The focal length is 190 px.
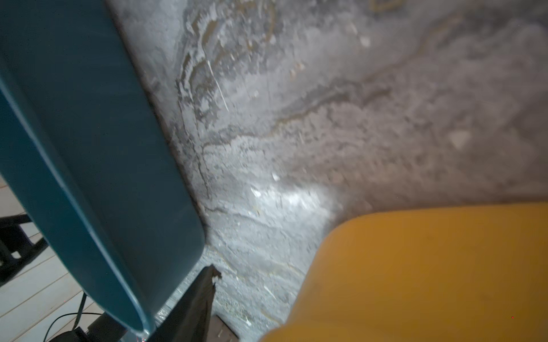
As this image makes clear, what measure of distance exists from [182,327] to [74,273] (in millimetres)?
247

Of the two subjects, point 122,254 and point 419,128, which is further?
point 122,254

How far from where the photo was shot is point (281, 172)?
4.20 inches

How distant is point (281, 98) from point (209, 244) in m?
0.139

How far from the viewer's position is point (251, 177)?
11.8 cm

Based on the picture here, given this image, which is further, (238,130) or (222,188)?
(222,188)

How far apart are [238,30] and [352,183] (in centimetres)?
8.5

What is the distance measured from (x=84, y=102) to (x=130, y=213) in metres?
0.061

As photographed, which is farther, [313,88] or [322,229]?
[322,229]

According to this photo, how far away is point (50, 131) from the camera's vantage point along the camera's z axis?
0.289 feet

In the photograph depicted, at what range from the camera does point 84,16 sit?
0.107 m

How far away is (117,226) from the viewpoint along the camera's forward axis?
10.8cm

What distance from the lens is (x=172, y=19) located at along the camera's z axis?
0.339ft

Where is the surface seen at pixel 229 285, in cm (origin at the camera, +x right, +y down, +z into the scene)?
(-3.5, 10.5, 18.5)

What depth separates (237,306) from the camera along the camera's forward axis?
19.2 cm

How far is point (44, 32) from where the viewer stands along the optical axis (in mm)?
91

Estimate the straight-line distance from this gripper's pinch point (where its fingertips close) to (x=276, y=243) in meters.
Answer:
0.036

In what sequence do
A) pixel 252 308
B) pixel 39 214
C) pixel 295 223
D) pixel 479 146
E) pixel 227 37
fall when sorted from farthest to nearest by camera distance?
pixel 39 214 > pixel 252 308 > pixel 295 223 > pixel 227 37 > pixel 479 146

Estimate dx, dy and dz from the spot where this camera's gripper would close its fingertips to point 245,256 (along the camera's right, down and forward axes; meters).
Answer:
(-0.017, 0.014, 0.058)

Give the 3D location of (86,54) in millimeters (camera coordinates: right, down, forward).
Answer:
(-99, -59, 105)

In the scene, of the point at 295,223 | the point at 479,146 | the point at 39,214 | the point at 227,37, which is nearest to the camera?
the point at 479,146

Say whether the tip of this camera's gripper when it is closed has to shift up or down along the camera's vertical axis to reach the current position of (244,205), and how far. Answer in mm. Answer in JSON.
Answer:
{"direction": "up", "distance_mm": 28}

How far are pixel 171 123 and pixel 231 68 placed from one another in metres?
0.064

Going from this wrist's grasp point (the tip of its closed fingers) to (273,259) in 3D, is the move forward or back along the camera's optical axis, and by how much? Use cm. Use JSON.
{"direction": "forward", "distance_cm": 4.3}

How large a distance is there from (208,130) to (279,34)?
6.5 centimetres

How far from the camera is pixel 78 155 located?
9.6 centimetres

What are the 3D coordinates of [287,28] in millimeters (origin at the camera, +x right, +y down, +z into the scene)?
(9, -54, 79)
